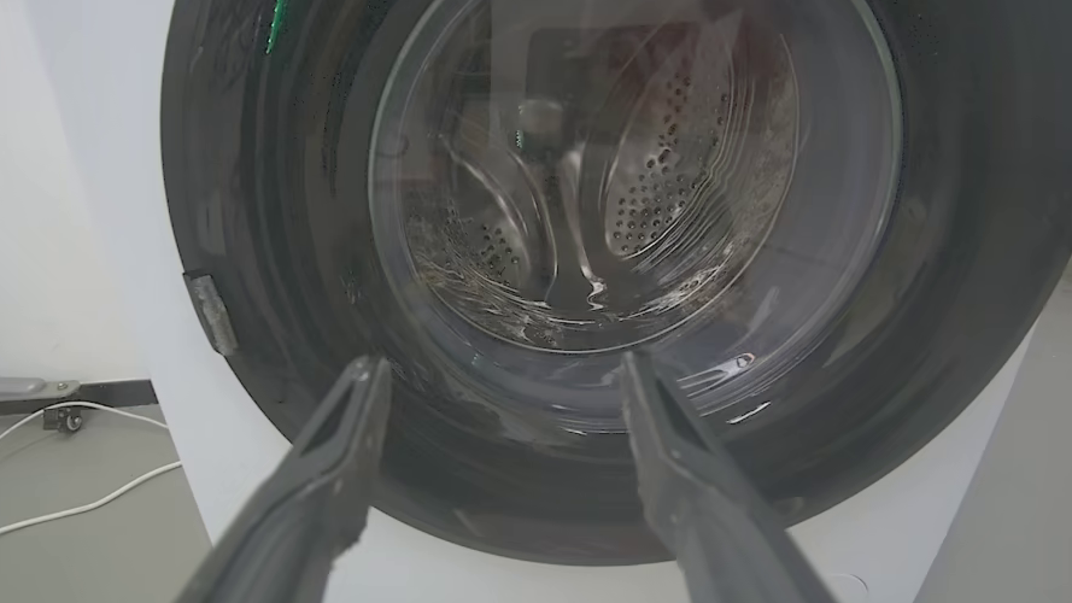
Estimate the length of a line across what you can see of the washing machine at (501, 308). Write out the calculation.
Real size ≈ 53.4 cm
Edges: (128, 308), (1040, 308)
Size in pixels = 1040 - 128 = 912 px
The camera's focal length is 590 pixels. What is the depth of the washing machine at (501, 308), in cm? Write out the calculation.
Distance = focal length * real size / size in pixels = 590 * 53.4 / 912 = 34.5 cm
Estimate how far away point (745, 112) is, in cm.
36.9
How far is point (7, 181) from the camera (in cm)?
85.2
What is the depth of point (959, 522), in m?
0.741
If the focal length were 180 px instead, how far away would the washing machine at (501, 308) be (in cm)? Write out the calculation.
Distance = focal length * real size / size in pixels = 180 * 53.4 / 912 = 10.5 cm
